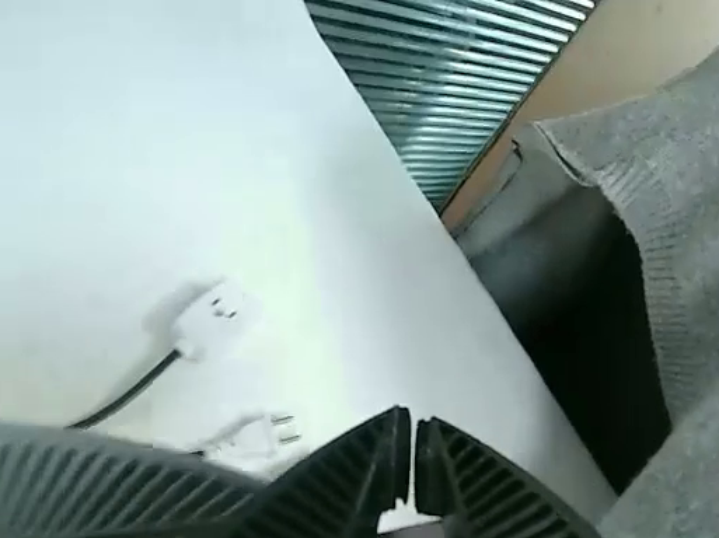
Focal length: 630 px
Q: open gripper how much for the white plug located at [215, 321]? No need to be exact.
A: 34 millimetres.
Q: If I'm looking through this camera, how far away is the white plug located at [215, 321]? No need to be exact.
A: 386 millimetres.
